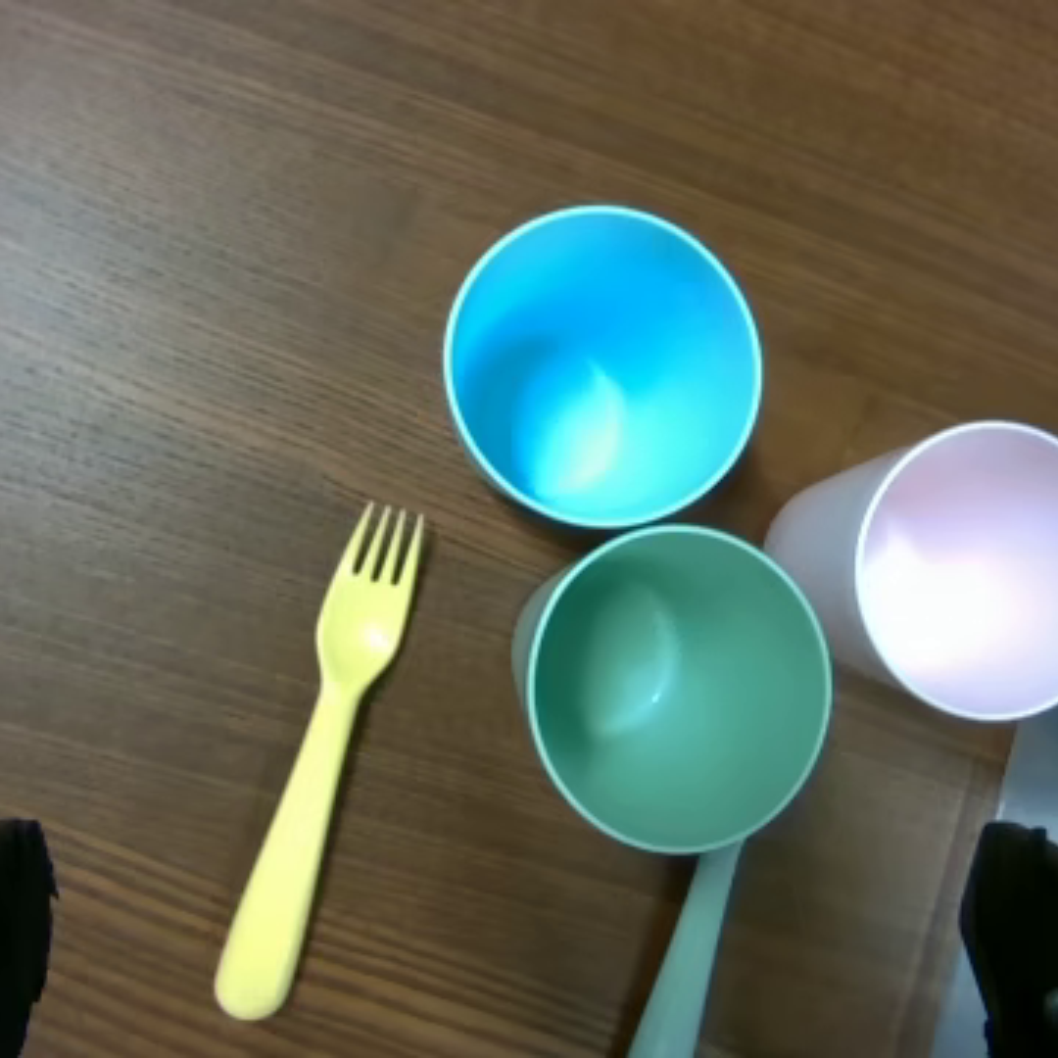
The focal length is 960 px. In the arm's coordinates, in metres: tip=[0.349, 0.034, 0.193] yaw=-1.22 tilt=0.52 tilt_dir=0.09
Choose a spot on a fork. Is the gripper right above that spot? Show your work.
Fork: pixel (371, 592)
Spot straight below the gripper: (415, 666)
Offset right in the picture ~ -0.014 m
Offset up in the picture ~ 0.023 m
Picture right, in the arm's axes = (cos(yaw), sin(yaw)) = (cos(-1.22), sin(-1.22)) = (0.344, -0.939)
Picture up, in the arm's axes = (-sin(yaw), cos(yaw)) = (0.939, 0.344)
Move = offset right * picture right + offset up * picture up = -0.014 * (0.344, -0.939) + 0.023 * (0.939, 0.344) = (0.017, 0.021) m
Goal = tip + move = (0.349, 0.034) + (0.017, 0.021) = (0.366, 0.055) m
Distance to move = sqrt(0.017**2 + 0.021**2) = 0.027 m
Lined up (within 0.02 m)? 0.027 >= 0.02, so no
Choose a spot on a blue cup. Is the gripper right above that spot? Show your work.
Blue cup: pixel (601, 324)
Spot straight below the gripper: (415, 666)
Offset right in the picture ~ 0.053 m
Offset up in the picture ~ 0.104 m
Picture right, in the arm's axes = (cos(yaw), sin(yaw)) = (cos(-1.22), sin(-1.22)) = (0.344, -0.939)
Picture up, in the arm's axes = (-sin(yaw), cos(yaw)) = (0.939, 0.344)
Move = offset right * picture right + offset up * picture up = 0.053 * (0.344, -0.939) + 0.104 * (0.939, 0.344) = (0.116, -0.014) m
Goal = tip + move = (0.349, 0.034) + (0.116, -0.014) = (0.465, 0.020) m
Distance to move = sqrt(0.116**2 + (-0.014)**2) = 0.117 m
Lined up (within 0.02 m)? 0.117 >= 0.02, so no
